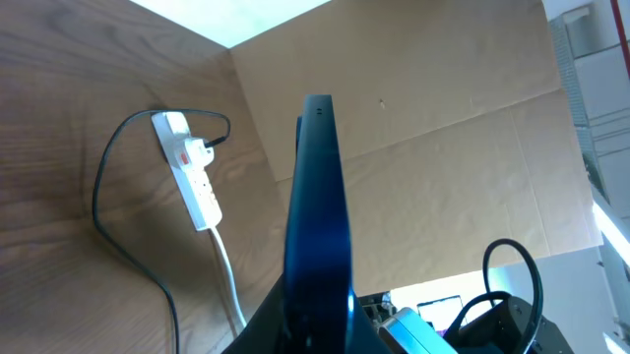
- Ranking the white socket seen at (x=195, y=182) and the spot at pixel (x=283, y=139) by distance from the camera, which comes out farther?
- Farther: the spot at pixel (x=283, y=139)
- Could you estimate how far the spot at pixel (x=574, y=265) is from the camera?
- It's about 297.3 centimetres away.
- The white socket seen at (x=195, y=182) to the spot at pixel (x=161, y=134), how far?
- Around 9.3 centimetres, point to point.
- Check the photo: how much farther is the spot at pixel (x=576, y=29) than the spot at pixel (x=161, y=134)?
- Looks like 237.1 centimetres.
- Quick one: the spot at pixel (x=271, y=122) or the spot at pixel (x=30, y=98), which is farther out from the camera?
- I think the spot at pixel (x=271, y=122).
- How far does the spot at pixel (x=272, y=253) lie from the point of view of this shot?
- Close to 80.1 centimetres.
